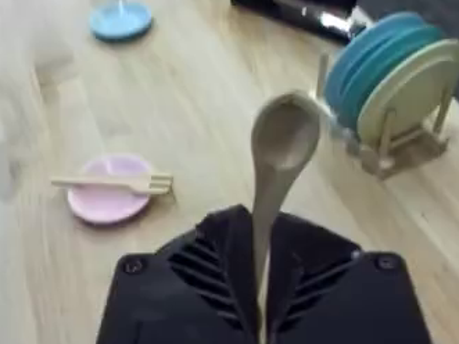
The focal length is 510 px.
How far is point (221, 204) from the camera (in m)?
0.459
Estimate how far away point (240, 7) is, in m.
0.669
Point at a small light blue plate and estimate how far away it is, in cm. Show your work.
Location: (122, 17)
Edges: (90, 20), (151, 20)
Size in the image = 151 - 90 = 61 px
Actual size ≈ 7.9 cm
Distance = focal length · actual size / size in the image = 510 · 7.9 / 61 = 66.0 cm
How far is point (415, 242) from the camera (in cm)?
42.7
